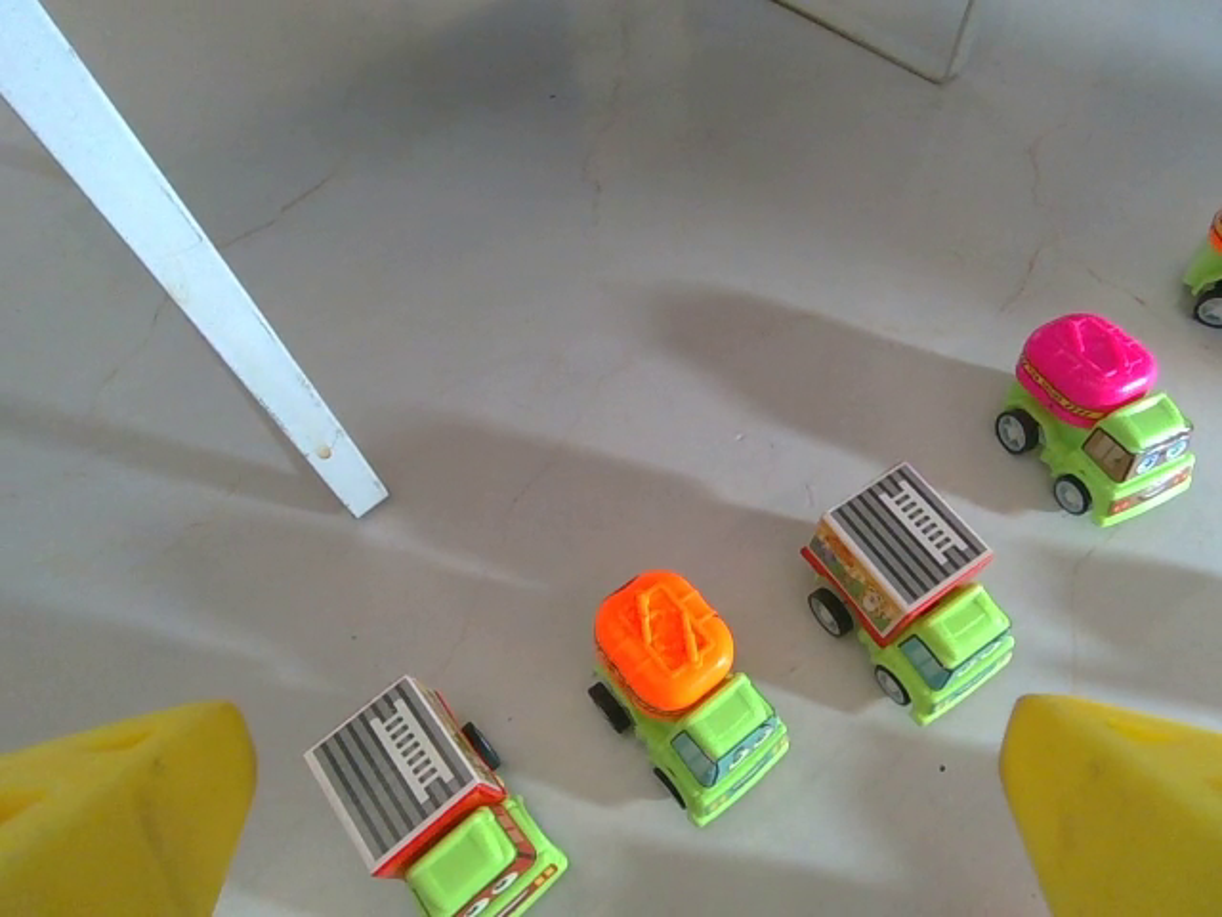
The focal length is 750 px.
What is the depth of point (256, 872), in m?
0.174
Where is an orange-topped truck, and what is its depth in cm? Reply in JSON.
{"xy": [669, 686], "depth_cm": 15.5}
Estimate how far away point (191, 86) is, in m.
0.338
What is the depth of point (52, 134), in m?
0.111
